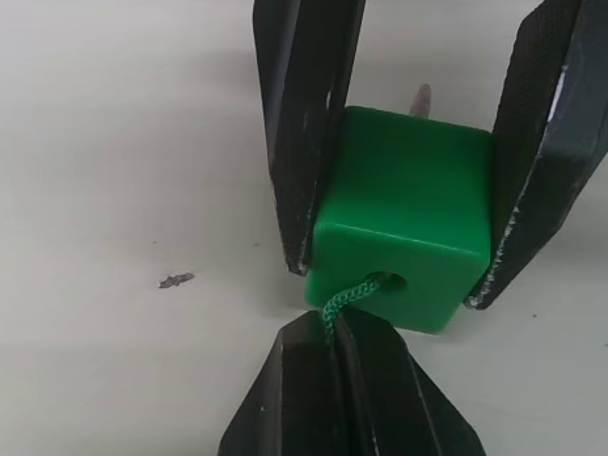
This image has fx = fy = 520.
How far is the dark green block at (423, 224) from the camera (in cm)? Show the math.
Physical span ≈ 2.6 cm
Endpoints: (320, 204), (490, 238)
Apparent span = √((490 − 320)² + (238 − 204)²) = 173 px
Distance = focal length × physical span ÷ apparent span = 520 × 2.6 ÷ 173 = 7.8 cm
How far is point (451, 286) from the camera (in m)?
0.082
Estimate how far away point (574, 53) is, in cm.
6.5
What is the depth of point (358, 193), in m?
0.081
